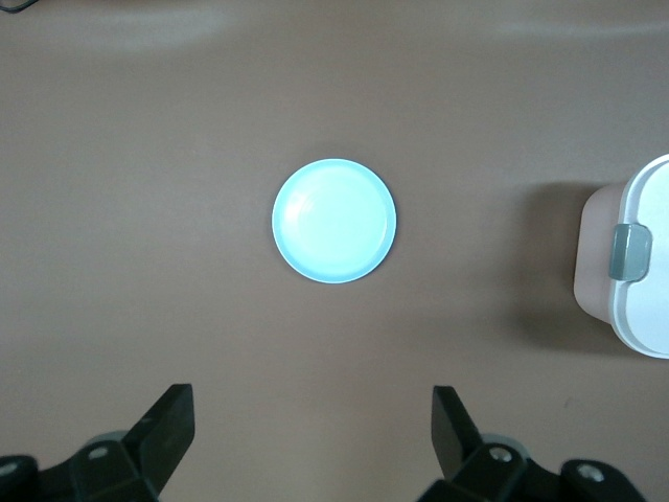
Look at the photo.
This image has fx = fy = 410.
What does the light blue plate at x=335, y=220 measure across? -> 7.4 inches.
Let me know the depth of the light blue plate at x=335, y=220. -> 24.3 inches.
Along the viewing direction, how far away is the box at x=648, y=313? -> 18.2 inches.
